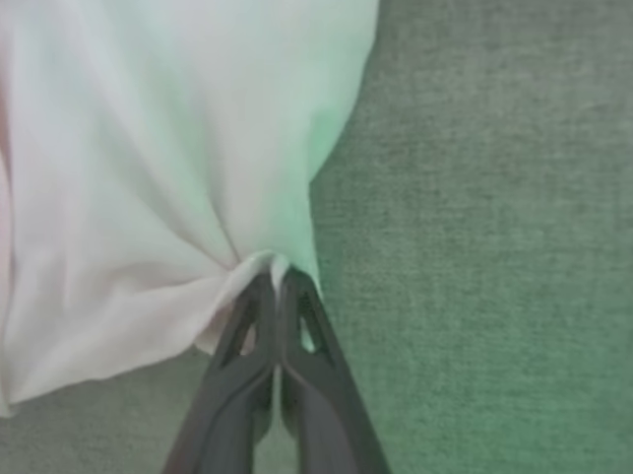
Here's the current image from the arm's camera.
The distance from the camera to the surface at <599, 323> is 4.2 inches.
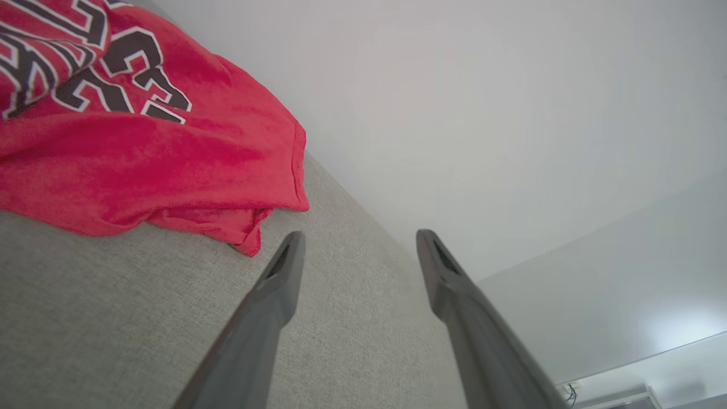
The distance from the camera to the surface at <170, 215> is 7.2 inches.
